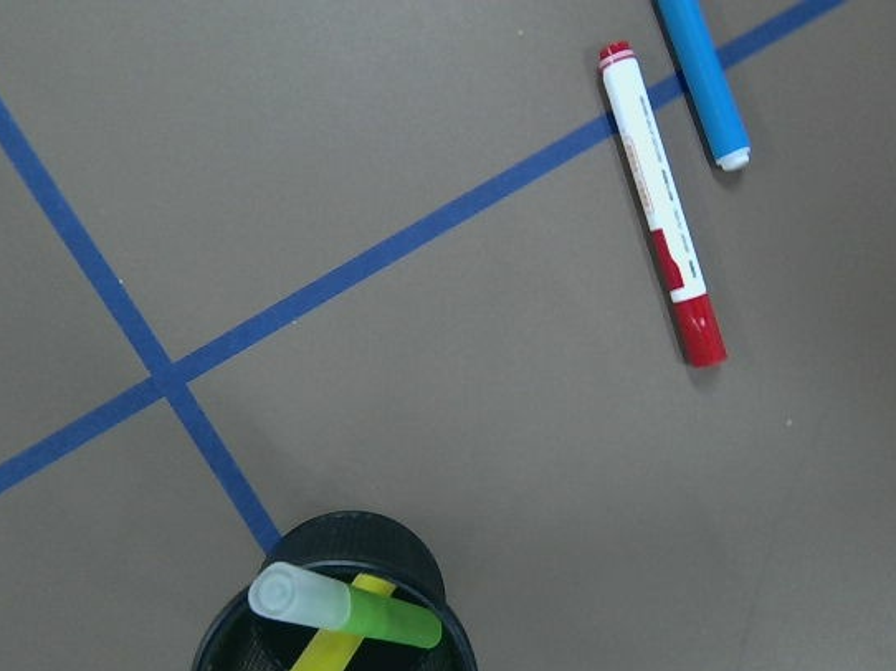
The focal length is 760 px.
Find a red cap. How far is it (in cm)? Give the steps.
Pixel: (695, 314)
Edges: (689, 299), (709, 365)
Span in the image = sqrt((709 - 689)^2 + (365 - 299)^2) = 69 px
Real span: about 3.0 cm
Depth = focal length * real span / span in the image = 760 * 3.0 / 69 = 33.0 cm
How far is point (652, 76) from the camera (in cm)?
33.4
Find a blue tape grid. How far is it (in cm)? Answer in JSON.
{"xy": [169, 380], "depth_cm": 31.8}
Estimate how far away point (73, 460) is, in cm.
31.5
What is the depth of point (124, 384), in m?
0.32
